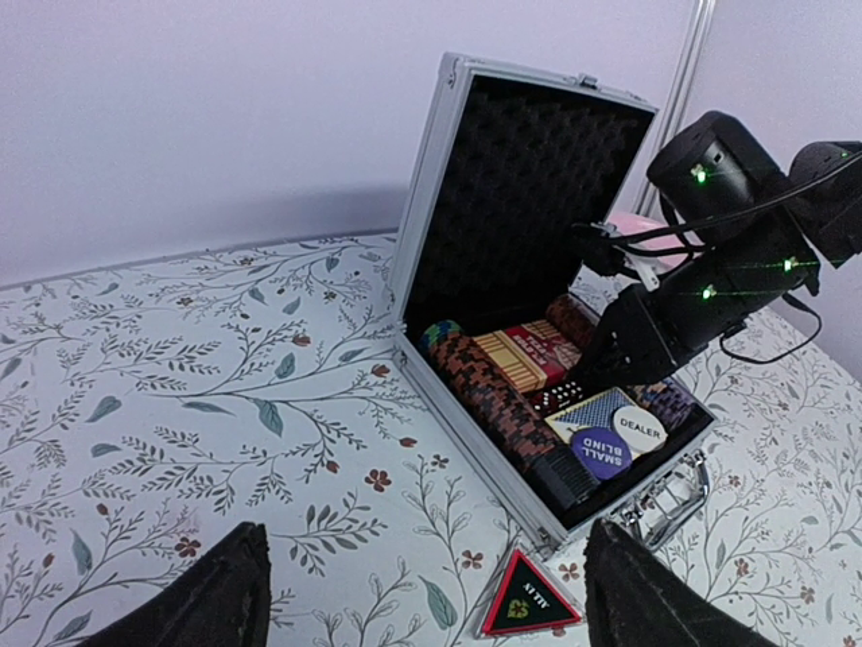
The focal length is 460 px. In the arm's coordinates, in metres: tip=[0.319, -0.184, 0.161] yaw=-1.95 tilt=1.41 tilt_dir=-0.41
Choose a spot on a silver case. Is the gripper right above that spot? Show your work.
Silver case: at (459, 68)
Going straight down, the gripper lands: below the image
Gap right in the image ≈ 0.005 m
Gap up in the image ≈ 0.227 m
Image right, in the arm's axes = (cos(yaw), sin(yaw)) = (cos(-1.95), sin(-1.95)) = (-0.370, -0.929)
Image up, in the arm's axes = (-sin(yaw), cos(yaw)) = (0.929, -0.370)
Move = gap right × image right + gap up × image up = 0.005 × (-0.370, -0.929) + 0.227 × (0.929, -0.370) = (0.209, -0.089) m
Goal = tip + move = (0.319, -0.184) + (0.209, -0.089) = (0.528, -0.273) m
Distance to move = √(0.209² + (-0.089)²) = 0.227 m
Lined up (within 0.02 m)? 0.227 ≥ 0.02, so no
